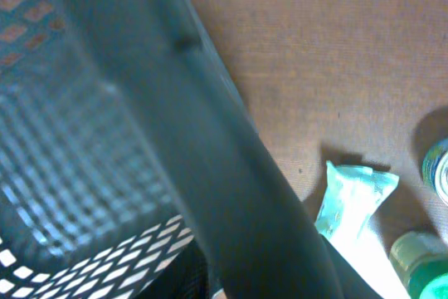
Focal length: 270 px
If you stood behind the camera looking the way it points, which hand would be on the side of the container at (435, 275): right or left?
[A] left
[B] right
B
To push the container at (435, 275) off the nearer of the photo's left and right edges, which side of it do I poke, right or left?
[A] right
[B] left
B
